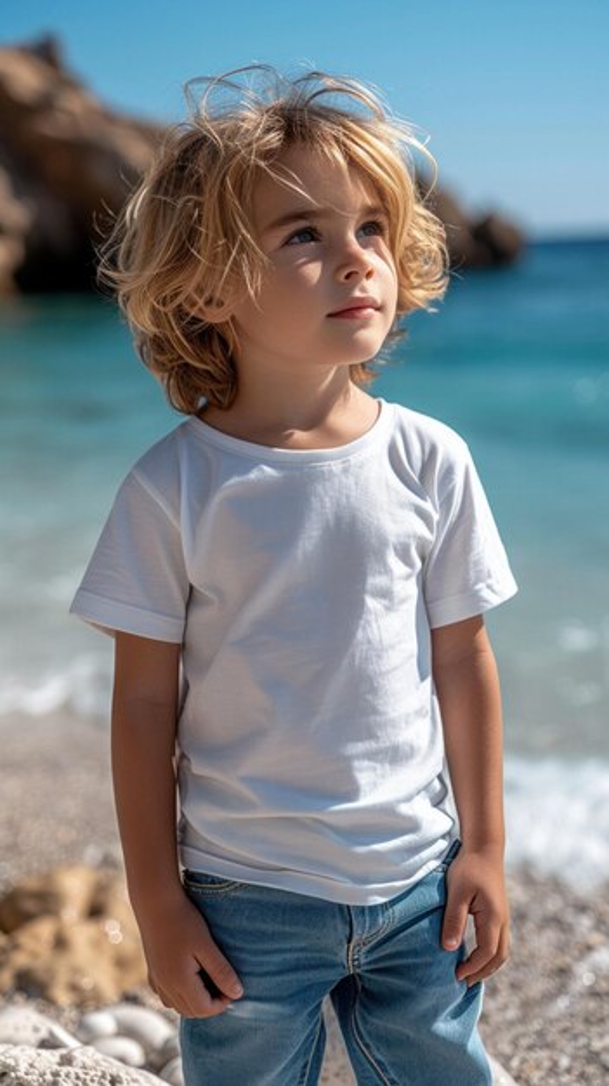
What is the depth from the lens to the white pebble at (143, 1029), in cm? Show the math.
Edges: (110, 1007), (170, 1046)
Physical span across the line of sight: about 13.5 cm
Span in pixels = sqrt((170 - 110)^2 + (1046 - 1007)^2) = 72 px
Focal length: about 1340 px
Distance from the camera = focal length * physical span / span in pixels = 1340 * 13.5 / 72 = 251.2 cm
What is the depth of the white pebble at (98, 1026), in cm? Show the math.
Edges: (79, 1031), (116, 1021)
Physical span across the line of sight: about 7.2 cm
Span in pixels = sqrt((116 - 79)^2 + (1031 - 1021)^2) = 38 px
Distance from the camera = focal length * physical span / span in pixels = 1340 * 7.2 / 38 = 253.9 cm
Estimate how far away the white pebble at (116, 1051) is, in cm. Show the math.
Edges: (95, 1040), (145, 1063)
Physical span across the line of sight: about 9.9 cm
Span in pixels = sqrt((145 - 95)^2 + (1063 - 1040)^2) = 55 px
Distance from the camera = focal length * physical span / span in pixels = 1340 * 9.9 / 55 = 241.2 cm
